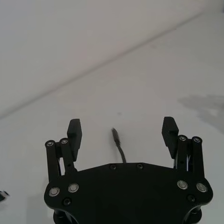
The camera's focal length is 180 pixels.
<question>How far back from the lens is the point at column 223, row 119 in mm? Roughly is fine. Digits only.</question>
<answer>352</answer>
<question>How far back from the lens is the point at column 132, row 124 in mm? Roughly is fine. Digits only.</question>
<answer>397</answer>
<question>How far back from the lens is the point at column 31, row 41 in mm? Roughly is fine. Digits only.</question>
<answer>427</answer>
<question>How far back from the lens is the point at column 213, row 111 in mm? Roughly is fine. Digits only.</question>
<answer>372</answer>
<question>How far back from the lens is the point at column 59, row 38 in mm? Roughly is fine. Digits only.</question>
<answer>464</answer>
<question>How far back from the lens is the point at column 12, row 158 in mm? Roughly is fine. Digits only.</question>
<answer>407</answer>
